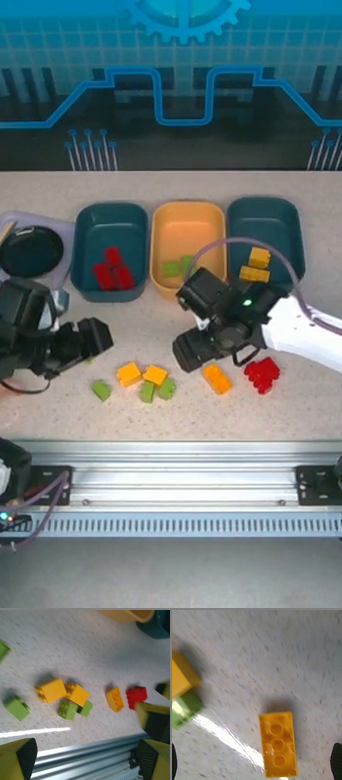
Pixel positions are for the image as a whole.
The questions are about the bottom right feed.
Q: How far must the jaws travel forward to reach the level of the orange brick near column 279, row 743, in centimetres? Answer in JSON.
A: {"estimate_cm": 7.5}
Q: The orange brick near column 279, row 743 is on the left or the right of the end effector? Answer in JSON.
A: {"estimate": "right"}
